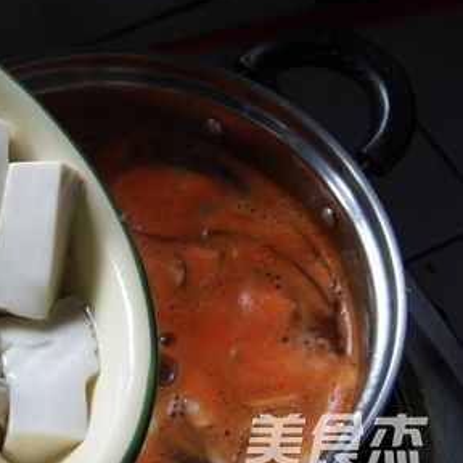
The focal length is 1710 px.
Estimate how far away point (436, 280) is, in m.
0.96
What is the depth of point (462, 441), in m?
0.84
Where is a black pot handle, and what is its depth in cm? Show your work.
Pixel: (354, 68)
Edge pixels: (275, 36), (413, 129)
Size in the image = sqrt((413 - 275)^2 + (129 - 36)^2) = 166 px
Real size: about 8.0 cm
Depth = focal length * real size / size in the image = 1710 * 8.0 / 166 = 82.4 cm
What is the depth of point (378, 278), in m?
0.79
